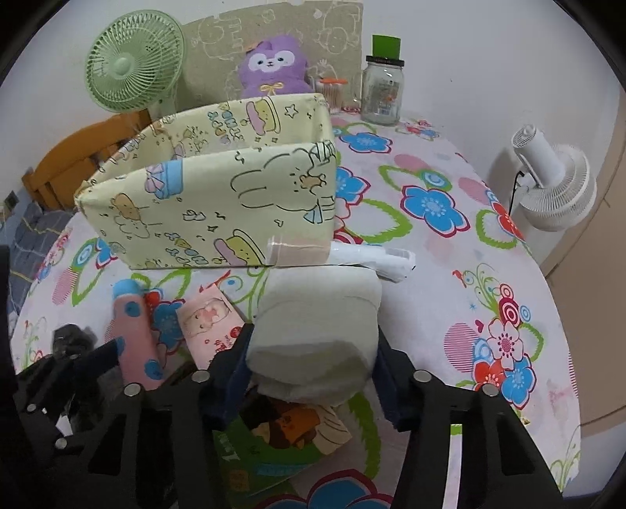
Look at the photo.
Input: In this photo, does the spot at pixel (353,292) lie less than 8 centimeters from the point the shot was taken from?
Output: No.
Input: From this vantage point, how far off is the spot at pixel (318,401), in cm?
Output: 9.9
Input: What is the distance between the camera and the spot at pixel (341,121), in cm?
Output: 39.9
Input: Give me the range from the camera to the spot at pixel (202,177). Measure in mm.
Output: 114
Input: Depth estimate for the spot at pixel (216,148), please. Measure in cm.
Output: 23.7
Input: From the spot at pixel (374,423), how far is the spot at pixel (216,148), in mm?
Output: 296
